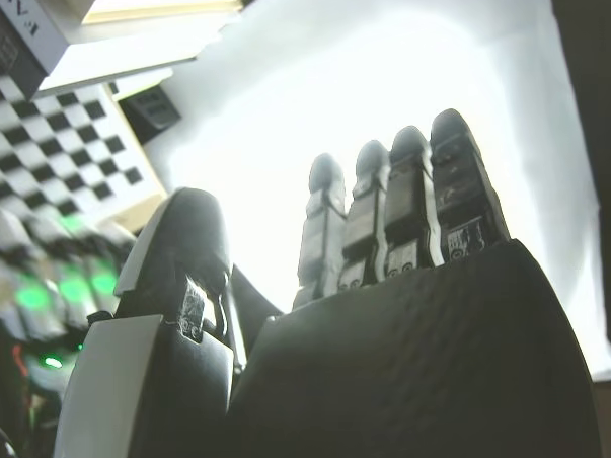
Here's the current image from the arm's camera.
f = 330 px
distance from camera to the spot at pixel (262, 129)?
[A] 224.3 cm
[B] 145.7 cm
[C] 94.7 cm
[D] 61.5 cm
[D] 61.5 cm
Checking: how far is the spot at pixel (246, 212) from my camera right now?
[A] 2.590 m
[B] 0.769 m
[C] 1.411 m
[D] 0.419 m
[B] 0.769 m
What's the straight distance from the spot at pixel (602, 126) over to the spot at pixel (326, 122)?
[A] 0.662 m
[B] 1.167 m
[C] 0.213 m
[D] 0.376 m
[D] 0.376 m
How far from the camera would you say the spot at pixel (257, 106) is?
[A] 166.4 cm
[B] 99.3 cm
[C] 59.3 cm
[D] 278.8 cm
[C] 59.3 cm
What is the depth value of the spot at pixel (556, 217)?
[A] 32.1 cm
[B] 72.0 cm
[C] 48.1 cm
[C] 48.1 cm
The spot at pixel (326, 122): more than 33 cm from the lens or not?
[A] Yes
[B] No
[A] Yes
